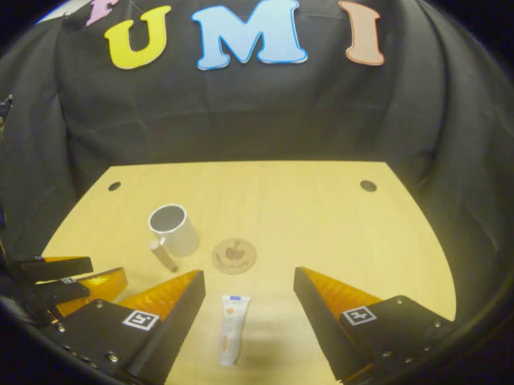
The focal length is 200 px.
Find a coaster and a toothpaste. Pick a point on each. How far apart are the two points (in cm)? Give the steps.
Coaster: pixel (234, 256), depth ≈ 35.4 cm
Toothpaste: pixel (231, 329), depth ≈ 23.1 cm
Difference across the image ≈ 10.6 cm
Depth difference = 35.4 − 23.1 = 12.3 cm
Distance = √(difference across the image² + depth difference²) = √(10.6² + 12.3²) = 16.2 cm
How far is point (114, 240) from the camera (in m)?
0.39
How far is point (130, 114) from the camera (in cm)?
67.1
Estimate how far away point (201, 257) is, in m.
0.36
